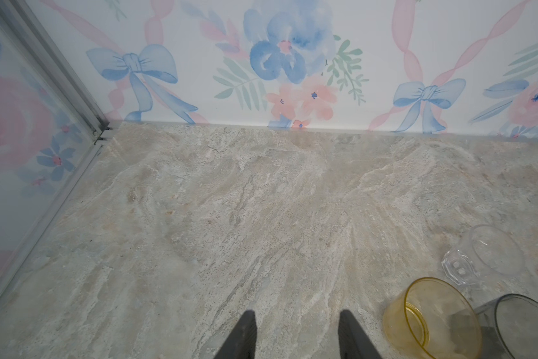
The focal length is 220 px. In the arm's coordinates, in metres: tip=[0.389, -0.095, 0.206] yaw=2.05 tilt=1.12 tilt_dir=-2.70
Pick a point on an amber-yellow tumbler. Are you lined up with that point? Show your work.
Amber-yellow tumbler: at (431, 326)
Where the gripper would land, going straight down: (285, 354)
Gap right in the picture ≈ 0.185 m
Gap up in the picture ≈ 0.027 m
Picture right, in the arm's axes = (cos(yaw), sin(yaw)) = (cos(2.05), sin(2.05)) = (-0.461, 0.887)
Picture up, in the arm's axes = (-sin(yaw), cos(yaw)) = (-0.887, -0.461)
Move = gap right * picture right + gap up * picture up = 0.185 * (-0.461, 0.887) + 0.027 * (-0.887, -0.461) = (-0.109, 0.152) m
New position = tip + move = (0.389, -0.095) + (-0.109, 0.152) = (0.280, 0.057) m
Distance to move = sqrt((-0.109)^2 + 0.152^2) = 0.187 m
Lined up (within 0.02 m)? 0.187 >= 0.02, so no
